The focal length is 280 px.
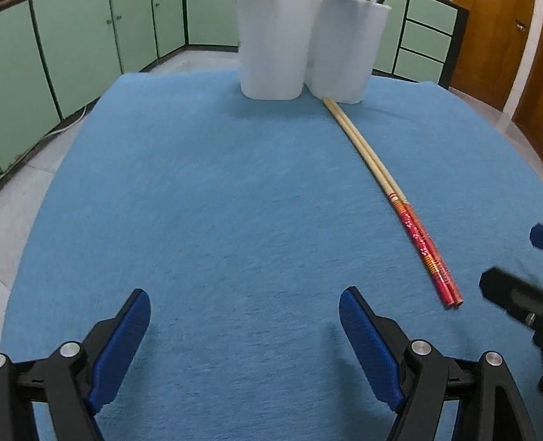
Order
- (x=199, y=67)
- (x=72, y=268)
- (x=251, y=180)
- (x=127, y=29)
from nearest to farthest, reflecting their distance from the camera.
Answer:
(x=72, y=268), (x=251, y=180), (x=127, y=29), (x=199, y=67)

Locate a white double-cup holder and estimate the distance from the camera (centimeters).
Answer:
[309, 43], 23.2 centimeters

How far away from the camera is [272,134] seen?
8.96 inches

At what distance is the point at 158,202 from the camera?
169 millimetres

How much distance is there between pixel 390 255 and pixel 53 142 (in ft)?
4.768

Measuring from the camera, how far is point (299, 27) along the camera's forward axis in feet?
0.678

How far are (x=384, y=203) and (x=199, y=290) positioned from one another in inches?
5.26

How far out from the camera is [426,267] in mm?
155

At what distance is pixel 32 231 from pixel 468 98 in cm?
285.4

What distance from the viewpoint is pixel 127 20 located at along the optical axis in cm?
116.9

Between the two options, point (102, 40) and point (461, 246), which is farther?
point (102, 40)

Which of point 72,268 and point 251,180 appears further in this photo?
point 251,180

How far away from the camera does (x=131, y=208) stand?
0.538 ft

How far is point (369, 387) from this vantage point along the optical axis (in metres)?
0.109

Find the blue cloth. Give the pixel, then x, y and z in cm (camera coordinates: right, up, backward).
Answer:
(222, 223), at (-2.9, -0.2, -16.3)

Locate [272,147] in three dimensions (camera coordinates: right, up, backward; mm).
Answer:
(2, 57, -216)

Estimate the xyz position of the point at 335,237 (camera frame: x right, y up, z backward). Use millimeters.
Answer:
(38, -10, -164)

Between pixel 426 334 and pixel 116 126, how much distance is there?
291mm

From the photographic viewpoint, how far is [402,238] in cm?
16.8
